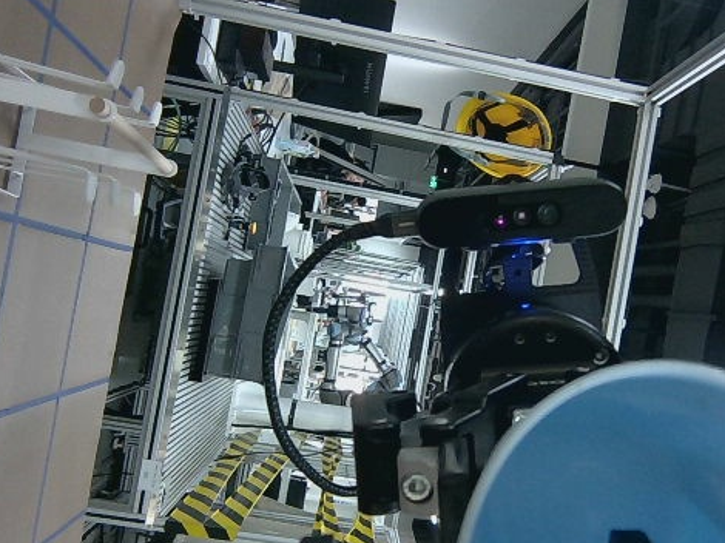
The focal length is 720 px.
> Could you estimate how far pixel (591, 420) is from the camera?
16.2 centimetres
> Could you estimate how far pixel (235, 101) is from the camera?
187.1 centimetres
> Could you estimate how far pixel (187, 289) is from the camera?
178.4 centimetres
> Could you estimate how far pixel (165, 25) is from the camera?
133.1 centimetres
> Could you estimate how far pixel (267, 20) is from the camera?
148.3 centimetres
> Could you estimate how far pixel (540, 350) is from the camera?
27.0 centimetres
